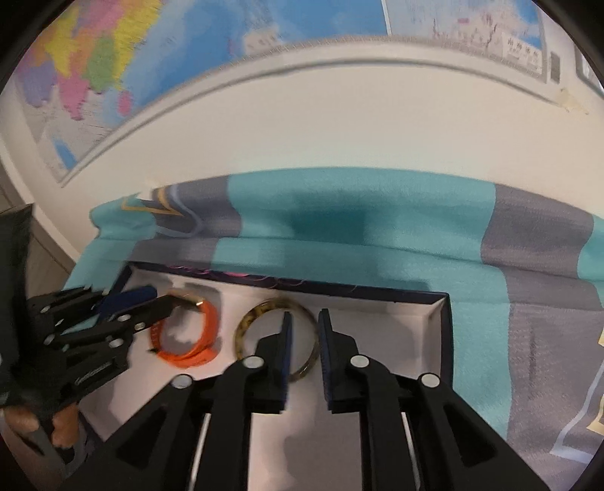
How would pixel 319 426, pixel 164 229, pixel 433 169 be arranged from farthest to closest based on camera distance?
1. pixel 164 229
2. pixel 433 169
3. pixel 319 426

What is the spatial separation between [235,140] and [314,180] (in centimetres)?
8.7

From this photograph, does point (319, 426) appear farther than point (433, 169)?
No

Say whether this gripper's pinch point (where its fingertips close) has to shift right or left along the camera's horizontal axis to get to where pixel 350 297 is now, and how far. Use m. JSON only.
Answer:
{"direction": "right", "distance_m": 0.028}

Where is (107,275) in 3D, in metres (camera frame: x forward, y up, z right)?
(0.253, -0.022, -0.293)

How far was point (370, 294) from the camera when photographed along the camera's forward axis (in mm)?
135

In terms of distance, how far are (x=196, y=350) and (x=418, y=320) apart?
15.5 cm

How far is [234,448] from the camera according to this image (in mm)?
41

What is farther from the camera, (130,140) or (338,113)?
(130,140)

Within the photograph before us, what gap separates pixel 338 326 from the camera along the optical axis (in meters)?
0.150

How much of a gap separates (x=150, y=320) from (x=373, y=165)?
213 millimetres

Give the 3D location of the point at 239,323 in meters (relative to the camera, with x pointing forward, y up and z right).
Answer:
(0.161, -0.045, -0.046)

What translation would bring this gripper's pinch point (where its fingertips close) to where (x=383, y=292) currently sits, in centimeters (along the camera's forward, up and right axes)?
(0.1, 1.8, 4.7)

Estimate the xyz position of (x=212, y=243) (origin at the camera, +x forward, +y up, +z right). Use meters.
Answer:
(0.221, 0.019, -0.092)

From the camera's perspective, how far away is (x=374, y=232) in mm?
202

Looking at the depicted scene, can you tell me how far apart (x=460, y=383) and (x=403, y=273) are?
0.090 metres

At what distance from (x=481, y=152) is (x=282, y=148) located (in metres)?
0.175

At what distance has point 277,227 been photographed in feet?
0.769

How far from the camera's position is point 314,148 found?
183mm

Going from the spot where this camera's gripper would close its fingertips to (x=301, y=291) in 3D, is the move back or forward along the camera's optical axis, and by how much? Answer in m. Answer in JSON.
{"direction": "forward", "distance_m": 0.021}

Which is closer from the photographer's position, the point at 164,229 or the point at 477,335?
the point at 477,335

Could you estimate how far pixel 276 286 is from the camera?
0.155m

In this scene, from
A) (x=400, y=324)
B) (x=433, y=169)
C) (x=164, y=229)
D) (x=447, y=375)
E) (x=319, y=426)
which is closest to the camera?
(x=447, y=375)

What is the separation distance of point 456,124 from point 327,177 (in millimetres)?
120

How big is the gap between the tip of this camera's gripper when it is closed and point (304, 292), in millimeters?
27

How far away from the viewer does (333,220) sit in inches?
8.19

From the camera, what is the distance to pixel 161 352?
14.7 cm
